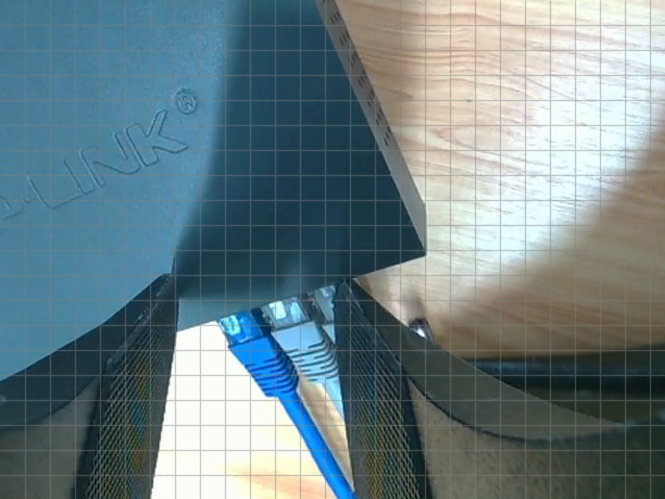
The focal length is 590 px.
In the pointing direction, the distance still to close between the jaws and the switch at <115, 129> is 21 mm.
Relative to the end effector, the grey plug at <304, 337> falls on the right.
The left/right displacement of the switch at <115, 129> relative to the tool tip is 33 mm to the left.
